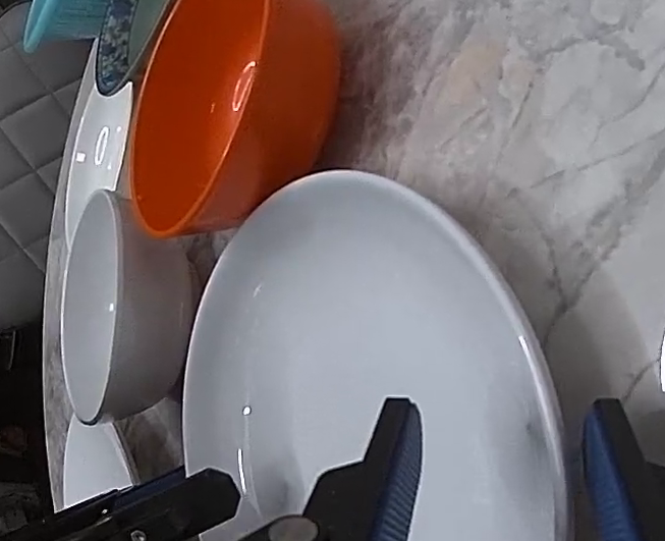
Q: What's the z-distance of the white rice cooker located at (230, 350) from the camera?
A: can't see any white rice cooker
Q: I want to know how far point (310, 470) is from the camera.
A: 0.208 m
